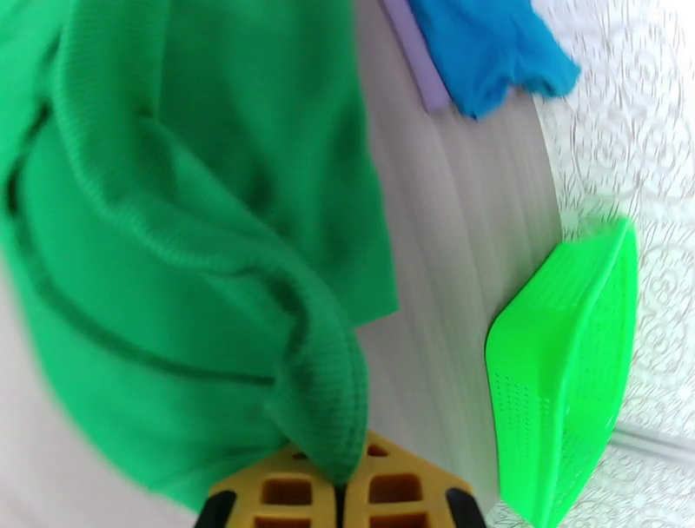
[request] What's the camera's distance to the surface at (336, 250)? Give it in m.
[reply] 0.200 m
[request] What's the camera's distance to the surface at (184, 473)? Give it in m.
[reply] 0.154 m
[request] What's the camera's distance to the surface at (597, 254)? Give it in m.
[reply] 0.261 m
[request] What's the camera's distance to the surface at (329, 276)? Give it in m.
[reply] 0.198 m
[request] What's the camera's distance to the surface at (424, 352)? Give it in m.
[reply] 0.252 m
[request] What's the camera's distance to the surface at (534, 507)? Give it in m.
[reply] 0.279 m
